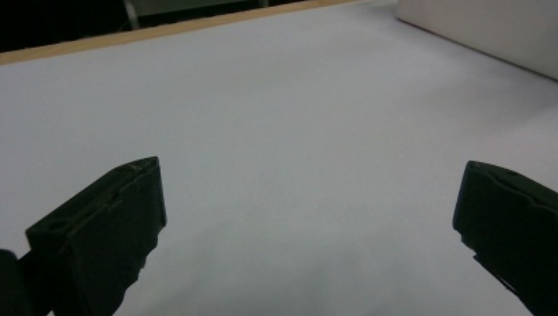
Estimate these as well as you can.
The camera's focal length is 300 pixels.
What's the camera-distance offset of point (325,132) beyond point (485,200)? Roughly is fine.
Approximately 7 inches

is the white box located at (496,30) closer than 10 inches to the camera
No

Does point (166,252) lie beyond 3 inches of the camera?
Yes

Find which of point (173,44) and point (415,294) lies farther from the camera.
Point (173,44)

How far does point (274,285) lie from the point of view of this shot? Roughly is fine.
Approximately 6 inches

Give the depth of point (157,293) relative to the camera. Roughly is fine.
Approximately 6 inches

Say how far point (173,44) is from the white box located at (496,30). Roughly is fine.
Approximately 15 inches

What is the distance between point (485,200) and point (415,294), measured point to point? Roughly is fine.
Approximately 4 inches

